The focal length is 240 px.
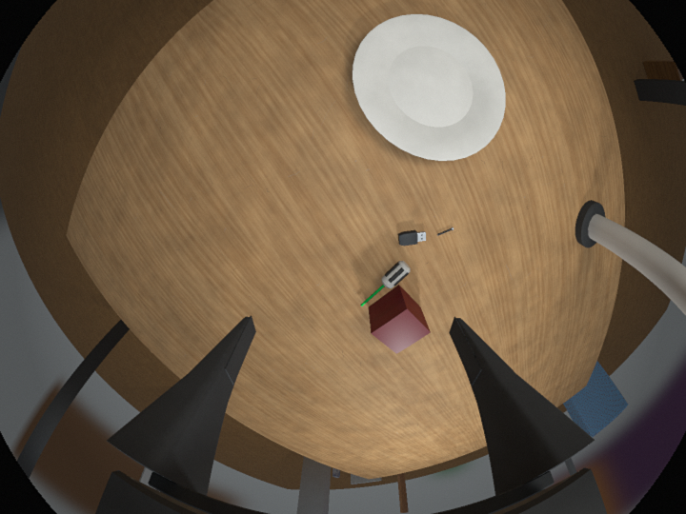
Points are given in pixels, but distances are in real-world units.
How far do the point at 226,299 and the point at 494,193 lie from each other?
1.447 ft

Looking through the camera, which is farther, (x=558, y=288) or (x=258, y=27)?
(x=558, y=288)

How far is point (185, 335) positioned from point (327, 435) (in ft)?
1.620

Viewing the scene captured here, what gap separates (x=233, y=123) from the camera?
0.815 feet

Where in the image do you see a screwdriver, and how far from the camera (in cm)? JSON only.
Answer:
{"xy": [392, 278], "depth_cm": 31.2}

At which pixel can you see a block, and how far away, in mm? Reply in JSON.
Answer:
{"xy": [397, 320], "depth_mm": 295}

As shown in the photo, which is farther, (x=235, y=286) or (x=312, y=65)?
(x=235, y=286)

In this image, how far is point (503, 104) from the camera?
0.682ft

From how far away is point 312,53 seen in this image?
211 millimetres

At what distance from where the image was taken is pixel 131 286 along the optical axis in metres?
0.365

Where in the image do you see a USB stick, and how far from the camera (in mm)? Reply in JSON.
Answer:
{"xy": [411, 237], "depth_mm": 299}

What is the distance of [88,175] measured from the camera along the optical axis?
0.857 ft

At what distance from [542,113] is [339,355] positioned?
1.722 feet

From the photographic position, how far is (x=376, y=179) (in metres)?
0.279

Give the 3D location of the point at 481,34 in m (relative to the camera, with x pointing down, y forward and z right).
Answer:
(-0.296, 0.180, 0.184)

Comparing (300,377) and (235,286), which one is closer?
(235,286)

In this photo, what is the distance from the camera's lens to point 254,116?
0.246m

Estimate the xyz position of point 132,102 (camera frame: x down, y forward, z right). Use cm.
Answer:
(-24.7, 21.7, -33.5)

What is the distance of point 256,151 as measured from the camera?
26.5 cm

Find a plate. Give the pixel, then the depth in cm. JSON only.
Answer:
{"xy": [429, 87], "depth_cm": 22.2}

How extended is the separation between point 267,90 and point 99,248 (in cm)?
48.9
